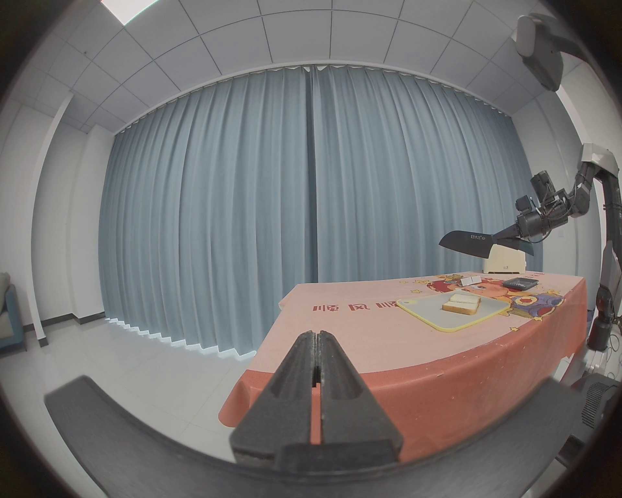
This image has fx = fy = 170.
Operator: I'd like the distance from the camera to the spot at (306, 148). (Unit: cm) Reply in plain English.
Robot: The distance between the lens and the spot at (306, 148) is 120.9 centimeters.
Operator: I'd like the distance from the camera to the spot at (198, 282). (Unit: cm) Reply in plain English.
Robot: The distance between the lens and the spot at (198, 282) is 126.9 centimeters.
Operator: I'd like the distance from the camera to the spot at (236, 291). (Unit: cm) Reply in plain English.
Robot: The distance between the lens and the spot at (236, 291) is 126.5 centimeters.
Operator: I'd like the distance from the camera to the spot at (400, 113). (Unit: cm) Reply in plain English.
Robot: The distance between the lens and the spot at (400, 113) is 118.4 centimeters.
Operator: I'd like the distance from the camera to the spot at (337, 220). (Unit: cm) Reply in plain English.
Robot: The distance between the lens and the spot at (337, 220) is 121.5 centimeters.
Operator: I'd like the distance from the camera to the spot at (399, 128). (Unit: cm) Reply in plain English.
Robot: The distance between the lens and the spot at (399, 128) is 120.4 centimeters.
